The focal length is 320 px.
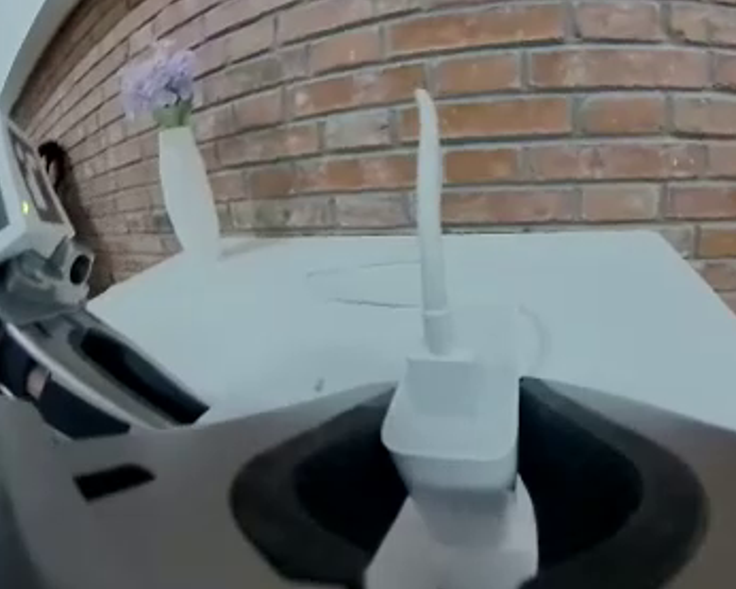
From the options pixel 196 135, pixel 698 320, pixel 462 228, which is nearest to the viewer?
pixel 698 320

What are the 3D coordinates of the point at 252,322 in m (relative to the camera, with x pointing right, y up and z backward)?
(-0.118, -0.029, -0.341)

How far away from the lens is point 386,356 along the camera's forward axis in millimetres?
248

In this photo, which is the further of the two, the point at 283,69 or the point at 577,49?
the point at 283,69

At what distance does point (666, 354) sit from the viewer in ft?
0.519

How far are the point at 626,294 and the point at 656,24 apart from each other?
0.334 metres

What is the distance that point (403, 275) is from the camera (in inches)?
14.19

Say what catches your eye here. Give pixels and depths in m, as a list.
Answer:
- brick wall (634,62): 0.223 m
- charger (449,424): 0.086 m

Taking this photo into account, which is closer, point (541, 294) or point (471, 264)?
point (541, 294)

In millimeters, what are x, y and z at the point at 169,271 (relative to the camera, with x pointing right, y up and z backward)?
(-345, 28, -553)

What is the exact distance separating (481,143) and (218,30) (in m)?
0.515

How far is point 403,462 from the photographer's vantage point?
8.8cm

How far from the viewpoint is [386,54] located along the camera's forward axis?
360 millimetres

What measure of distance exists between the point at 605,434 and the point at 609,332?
18.5 cm

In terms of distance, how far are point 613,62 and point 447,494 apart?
0.440 m

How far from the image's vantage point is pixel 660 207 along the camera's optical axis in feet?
0.957

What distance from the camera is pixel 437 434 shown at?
3.36 inches

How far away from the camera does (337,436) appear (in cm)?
8.0
